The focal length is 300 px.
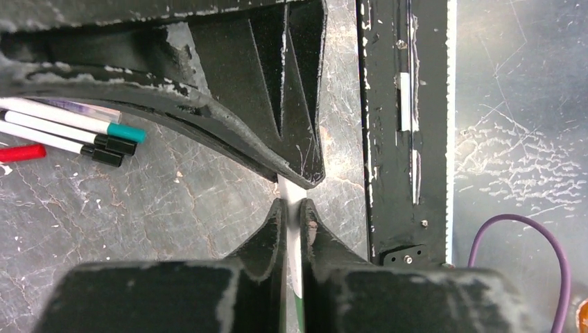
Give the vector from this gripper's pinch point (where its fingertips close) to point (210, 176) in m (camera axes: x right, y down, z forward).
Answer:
(-0.091, -0.009, 0.165)

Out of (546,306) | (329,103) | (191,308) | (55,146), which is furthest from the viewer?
(546,306)

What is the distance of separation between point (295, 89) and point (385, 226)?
31.0 centimetres

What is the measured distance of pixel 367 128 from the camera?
0.357m

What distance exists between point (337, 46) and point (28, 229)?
35.4cm

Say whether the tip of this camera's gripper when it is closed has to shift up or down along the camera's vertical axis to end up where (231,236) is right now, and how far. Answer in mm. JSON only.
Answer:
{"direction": "down", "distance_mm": 58}

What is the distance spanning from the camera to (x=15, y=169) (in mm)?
265

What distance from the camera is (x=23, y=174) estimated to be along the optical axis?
0.876 feet

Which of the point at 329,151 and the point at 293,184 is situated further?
the point at 329,151

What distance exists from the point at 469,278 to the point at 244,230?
31.9cm

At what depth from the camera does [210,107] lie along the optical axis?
0.078 meters

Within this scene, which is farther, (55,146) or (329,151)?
(329,151)

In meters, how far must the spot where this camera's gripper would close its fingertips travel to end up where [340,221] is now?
0.233

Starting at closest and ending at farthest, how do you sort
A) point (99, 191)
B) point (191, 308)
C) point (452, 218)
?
point (191, 308) → point (99, 191) → point (452, 218)

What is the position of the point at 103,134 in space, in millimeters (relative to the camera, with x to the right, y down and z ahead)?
(-180, -31, 275)

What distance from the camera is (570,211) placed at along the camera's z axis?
0.488m

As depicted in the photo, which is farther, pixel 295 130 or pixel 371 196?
pixel 371 196

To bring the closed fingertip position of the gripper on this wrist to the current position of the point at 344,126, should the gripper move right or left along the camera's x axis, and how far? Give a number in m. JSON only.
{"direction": "right", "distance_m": 0.056}

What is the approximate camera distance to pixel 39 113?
25.6cm

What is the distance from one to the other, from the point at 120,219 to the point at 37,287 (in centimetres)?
9.9

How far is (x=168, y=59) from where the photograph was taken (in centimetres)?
6.8

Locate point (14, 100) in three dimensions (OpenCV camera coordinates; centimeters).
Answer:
(-23.8, -5.6, 24.9)

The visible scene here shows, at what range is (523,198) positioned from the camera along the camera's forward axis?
1.477 feet

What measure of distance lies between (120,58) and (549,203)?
0.600 meters

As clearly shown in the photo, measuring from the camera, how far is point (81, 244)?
29.1cm

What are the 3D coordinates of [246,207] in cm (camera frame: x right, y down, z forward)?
(-5.8, 4.4, 33.2)

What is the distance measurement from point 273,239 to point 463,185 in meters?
0.397
